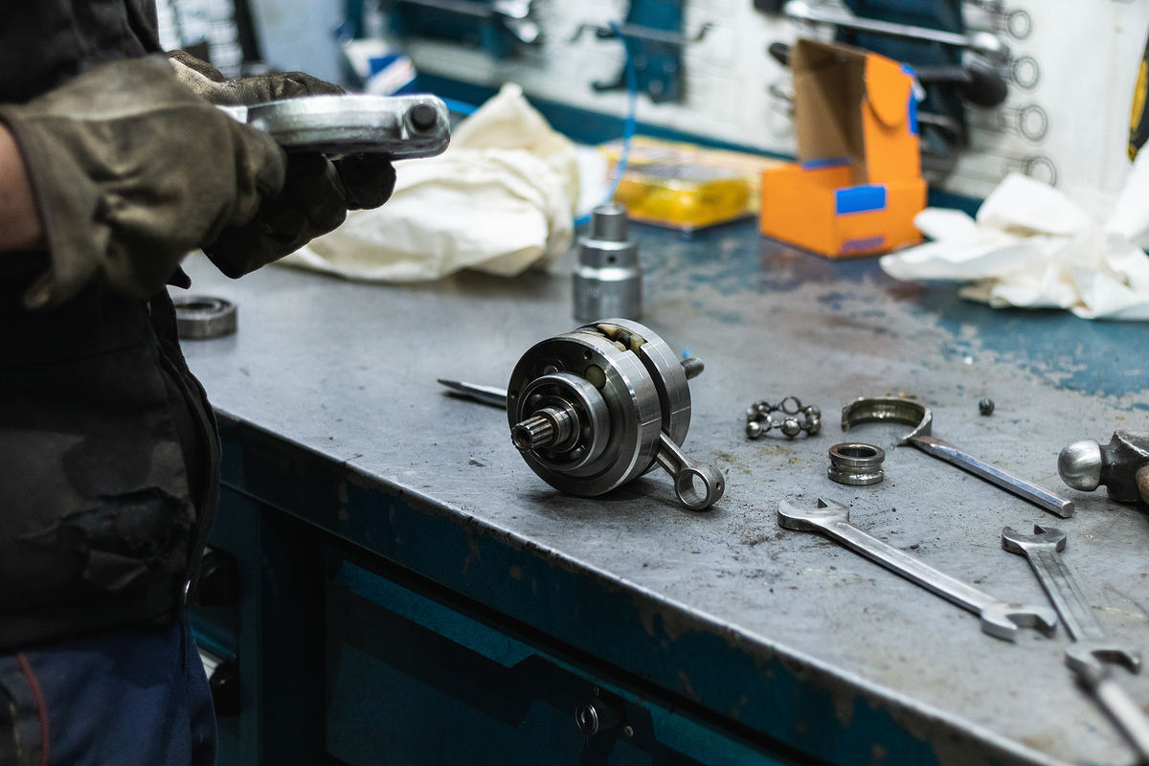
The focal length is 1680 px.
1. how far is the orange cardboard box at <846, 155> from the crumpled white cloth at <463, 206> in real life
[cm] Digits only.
49.0
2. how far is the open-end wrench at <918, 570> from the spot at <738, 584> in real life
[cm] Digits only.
10.9
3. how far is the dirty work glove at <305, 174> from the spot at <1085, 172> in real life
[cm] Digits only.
100.3
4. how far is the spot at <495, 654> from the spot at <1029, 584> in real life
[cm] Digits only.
35.6
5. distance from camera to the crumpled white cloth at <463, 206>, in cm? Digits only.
168.5
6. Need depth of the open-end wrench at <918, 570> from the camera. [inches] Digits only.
39.8
